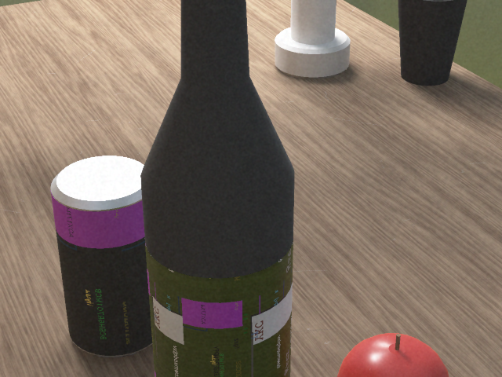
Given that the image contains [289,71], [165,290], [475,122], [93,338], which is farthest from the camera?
[289,71]

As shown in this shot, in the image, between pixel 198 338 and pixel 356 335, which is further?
pixel 356 335

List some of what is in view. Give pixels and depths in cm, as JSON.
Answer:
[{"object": "can", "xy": [103, 254], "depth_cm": 57.4}]

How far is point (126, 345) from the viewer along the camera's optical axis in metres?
0.613

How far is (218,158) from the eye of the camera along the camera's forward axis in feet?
1.381

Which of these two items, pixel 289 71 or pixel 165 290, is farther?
pixel 289 71

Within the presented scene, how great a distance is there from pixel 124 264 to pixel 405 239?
26.0 cm

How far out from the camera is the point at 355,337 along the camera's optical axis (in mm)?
638

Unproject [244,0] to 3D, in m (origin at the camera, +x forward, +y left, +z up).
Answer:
(0.408, 0.003, 0.083)

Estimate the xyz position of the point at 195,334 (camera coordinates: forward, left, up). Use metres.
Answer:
(0.461, 0.028, -0.073)

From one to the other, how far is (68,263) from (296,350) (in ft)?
0.537

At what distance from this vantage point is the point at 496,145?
2.900ft

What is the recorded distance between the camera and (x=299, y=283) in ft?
2.273

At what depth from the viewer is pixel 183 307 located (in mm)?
456

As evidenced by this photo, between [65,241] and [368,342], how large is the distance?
197 millimetres

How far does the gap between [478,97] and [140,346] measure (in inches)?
20.41

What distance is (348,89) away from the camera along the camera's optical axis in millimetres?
997

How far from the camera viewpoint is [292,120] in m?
0.933
